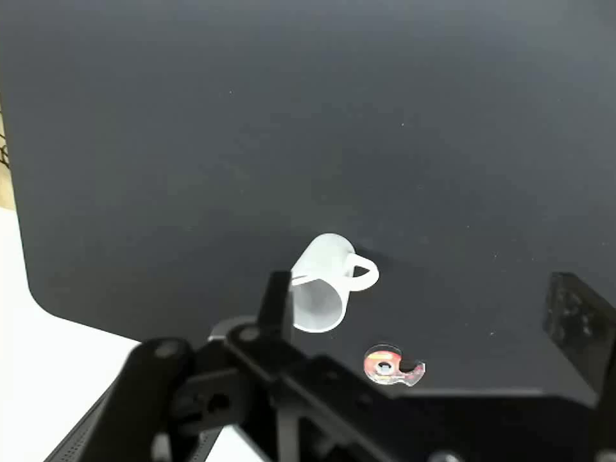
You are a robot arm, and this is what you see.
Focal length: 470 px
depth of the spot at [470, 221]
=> 0.605 m
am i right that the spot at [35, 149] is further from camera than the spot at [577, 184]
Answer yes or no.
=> Yes
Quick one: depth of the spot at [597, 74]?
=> 0.498 m
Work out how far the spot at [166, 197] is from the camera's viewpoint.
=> 0.712 m
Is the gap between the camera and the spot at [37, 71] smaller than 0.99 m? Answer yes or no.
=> Yes
